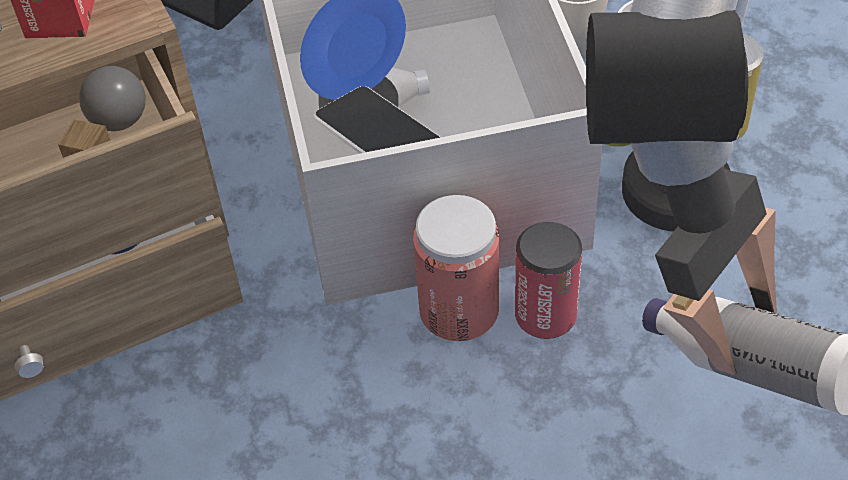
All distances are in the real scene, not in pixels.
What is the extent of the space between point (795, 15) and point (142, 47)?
85.8 centimetres

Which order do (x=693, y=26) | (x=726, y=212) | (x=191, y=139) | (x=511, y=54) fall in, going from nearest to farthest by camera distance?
(x=693, y=26)
(x=726, y=212)
(x=191, y=139)
(x=511, y=54)

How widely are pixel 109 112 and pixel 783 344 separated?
2.289ft

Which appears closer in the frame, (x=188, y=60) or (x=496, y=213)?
(x=496, y=213)

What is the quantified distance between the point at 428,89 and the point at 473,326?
347 millimetres

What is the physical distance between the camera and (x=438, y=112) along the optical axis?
5.277 ft

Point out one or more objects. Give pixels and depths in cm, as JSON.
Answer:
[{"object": "ball", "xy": [112, 98], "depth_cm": 133.5}, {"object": "plate", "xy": [351, 45], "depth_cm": 157.0}]

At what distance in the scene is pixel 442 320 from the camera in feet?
4.51

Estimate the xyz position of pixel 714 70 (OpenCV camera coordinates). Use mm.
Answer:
(193, -113, 886)

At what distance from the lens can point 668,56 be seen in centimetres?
88.9

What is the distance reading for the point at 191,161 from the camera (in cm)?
124.5

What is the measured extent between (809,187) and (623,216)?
0.22 m

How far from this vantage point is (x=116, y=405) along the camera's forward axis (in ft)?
4.52

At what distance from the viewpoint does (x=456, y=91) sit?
162.9 centimetres

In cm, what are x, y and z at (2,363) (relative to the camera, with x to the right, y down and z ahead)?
(-41.9, 12.3, 132.8)

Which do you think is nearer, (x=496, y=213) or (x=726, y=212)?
(x=726, y=212)

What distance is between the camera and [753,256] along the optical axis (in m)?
1.06

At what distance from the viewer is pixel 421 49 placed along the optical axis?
167.6 centimetres
